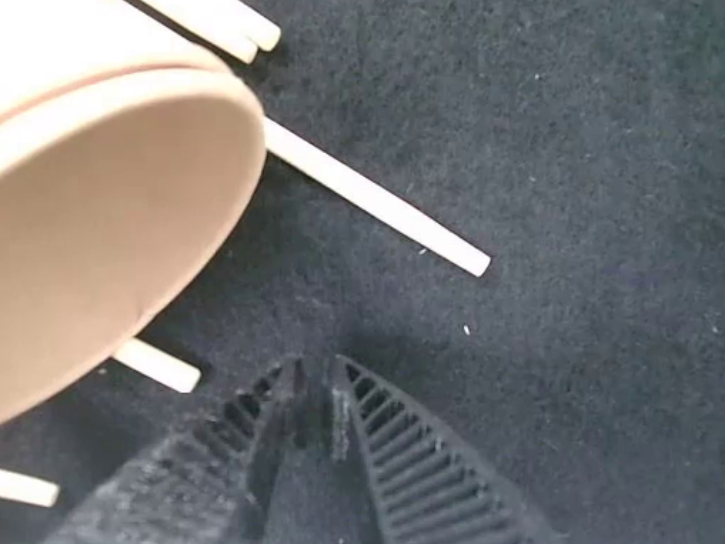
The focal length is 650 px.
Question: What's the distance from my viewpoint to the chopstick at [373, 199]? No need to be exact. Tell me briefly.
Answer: Depth: 14 centimetres.

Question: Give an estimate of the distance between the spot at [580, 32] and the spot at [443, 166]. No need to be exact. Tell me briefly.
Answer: ~4 centimetres

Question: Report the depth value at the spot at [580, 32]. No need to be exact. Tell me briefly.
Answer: About 14 centimetres from the camera.

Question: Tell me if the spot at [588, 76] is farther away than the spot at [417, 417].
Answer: yes

